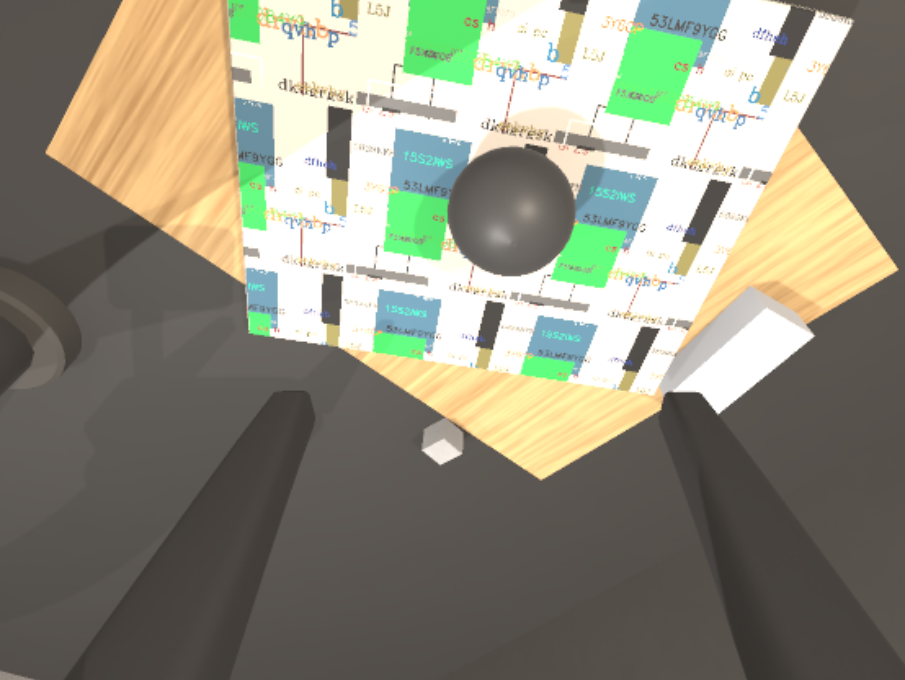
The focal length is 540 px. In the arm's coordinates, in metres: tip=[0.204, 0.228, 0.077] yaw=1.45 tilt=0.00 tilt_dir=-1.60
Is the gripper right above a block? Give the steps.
Block: pixel (737, 348)
Where the gripper would land: (485, 171)
Error right in the image ~ 0.151 m
Error up in the image ~ -0.130 m
Image right, in the arm's axes = (cos(yaw), sin(yaw)) = (cos(1.45), sin(1.45)) = (0.121, 0.993)
Image up, in the arm's axes = (-sin(yaw), cos(yaw)) = (-0.993, 0.121)
Move = error right * image right + error up * image up = 0.151 * (0.121, 0.993) + (-0.130) * (-0.993, 0.121) = (0.147, 0.134) m
Target = tip + move = (0.204, 0.228) + (0.147, 0.134) = (0.351, 0.362) m
Length of the move = sqrt(0.147**2 + 0.134**2) = 0.199 m
Lined up (within 0.02 m)? 0.199 >= 0.02, so no
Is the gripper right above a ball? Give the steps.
Ball: pixel (512, 211)
Where the gripper would land: (485, 171)
Error right in the image ~ 0.010 m
Error up in the image ~ -0.011 m
Image right, in the arm's axes = (cos(yaw), sin(yaw)) = (cos(1.45), sin(1.45)) = (0.121, 0.993)
Image up, in the arm's axes = (-sin(yaw), cos(yaw)) = (-0.993, 0.121)
Move = error right * image right + error up * image up = 0.010 * (0.121, 0.993) + (-0.011) * (-0.993, 0.121) = (0.012, 0.009) m
Target = tip + move = (0.204, 0.228) + (0.012, 0.009) = (0.216, 0.237) m
Length of the move = sqrt(0.012**2 + 0.009**2) = 0.015 m
Lined up (within 0.02 m)? 0.015 < 0.02, so yes
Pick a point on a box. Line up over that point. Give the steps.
Box: pixel (463, 74)
Where the gripper would land: (485, 171)
Error right in the image ~ -0.010 m
Error up in the image ~ 0.028 m
Image right, in the arm's axes = (cos(yaw), sin(yaw)) = (cos(1.45), sin(1.45)) = (0.121, 0.993)
Image up, in the arm's axes = (-sin(yaw), cos(yaw)) = (-0.993, 0.121)
Move = error right * image right + error up * image up = -0.010 * (0.121, 0.993) + 0.028 * (-0.993, 0.121) = (-0.029, -0.007) m
Target = tip + move = (0.204, 0.228) + (-0.029, -0.007) = (0.175, 0.221) m
Length of the move = sqrt((-0.029)**2 + (-0.007)**2) = 0.030 m
Lined up before the move (within 0.02 m)? 0.030 >= 0.02, so no
